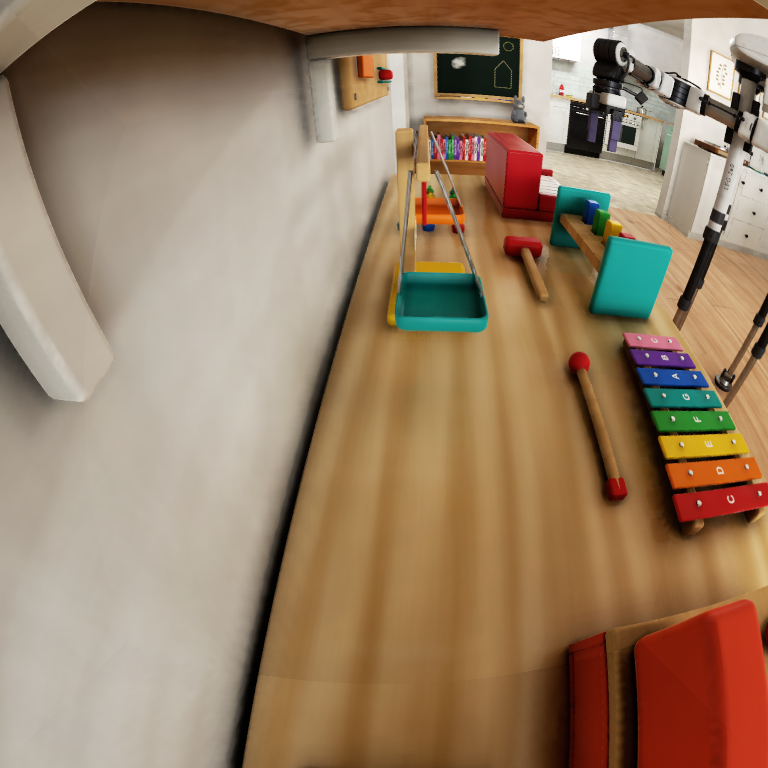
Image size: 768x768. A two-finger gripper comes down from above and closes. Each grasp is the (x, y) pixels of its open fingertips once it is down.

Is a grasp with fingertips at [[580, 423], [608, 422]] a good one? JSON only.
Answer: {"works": true}

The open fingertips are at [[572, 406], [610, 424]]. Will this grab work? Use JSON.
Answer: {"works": true}

